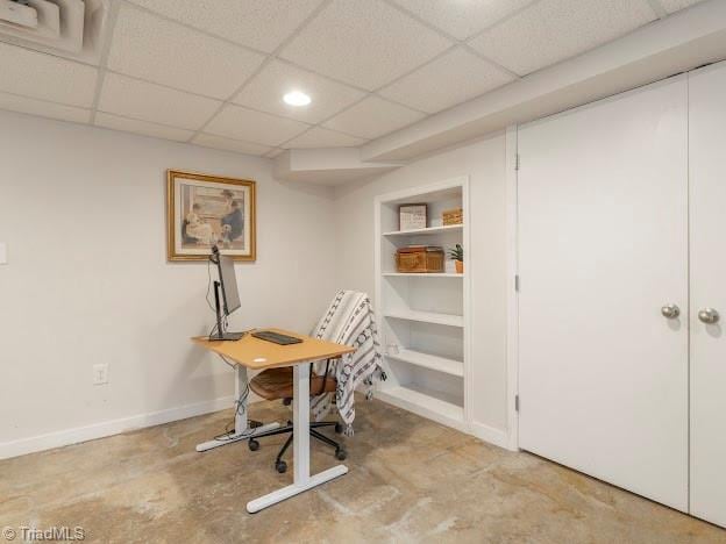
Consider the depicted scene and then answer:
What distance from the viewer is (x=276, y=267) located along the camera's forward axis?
3.68 m

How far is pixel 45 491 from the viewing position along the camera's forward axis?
2105mm

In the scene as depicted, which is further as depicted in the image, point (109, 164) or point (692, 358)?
point (109, 164)

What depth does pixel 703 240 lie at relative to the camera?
1771 millimetres

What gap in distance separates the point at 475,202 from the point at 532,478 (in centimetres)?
176

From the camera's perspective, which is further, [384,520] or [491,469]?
[491,469]

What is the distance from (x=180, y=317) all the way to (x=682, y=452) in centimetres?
333

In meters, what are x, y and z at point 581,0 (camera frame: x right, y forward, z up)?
(0.84, 1.49, 1.05)

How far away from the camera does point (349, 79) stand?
2.11m

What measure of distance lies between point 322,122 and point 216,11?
122 centimetres

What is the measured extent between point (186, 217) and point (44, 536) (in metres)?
2.16

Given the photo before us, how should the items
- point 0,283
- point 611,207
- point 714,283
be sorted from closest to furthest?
point 714,283 → point 611,207 → point 0,283

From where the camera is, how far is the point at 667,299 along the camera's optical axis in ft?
6.16

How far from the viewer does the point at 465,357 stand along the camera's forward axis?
2.81 m

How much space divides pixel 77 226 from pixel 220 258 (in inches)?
43.4

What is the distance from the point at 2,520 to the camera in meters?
1.86

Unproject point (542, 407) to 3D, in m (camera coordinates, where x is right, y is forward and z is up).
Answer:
(1.11, 2.37, -0.83)

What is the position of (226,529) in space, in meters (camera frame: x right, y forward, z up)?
(-0.64, 1.79, -1.20)

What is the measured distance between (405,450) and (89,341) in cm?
236

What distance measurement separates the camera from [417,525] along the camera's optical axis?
1804mm

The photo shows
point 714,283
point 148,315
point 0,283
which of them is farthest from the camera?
point 148,315

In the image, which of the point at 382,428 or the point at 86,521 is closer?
the point at 86,521

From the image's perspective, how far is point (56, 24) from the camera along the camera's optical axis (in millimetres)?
1629
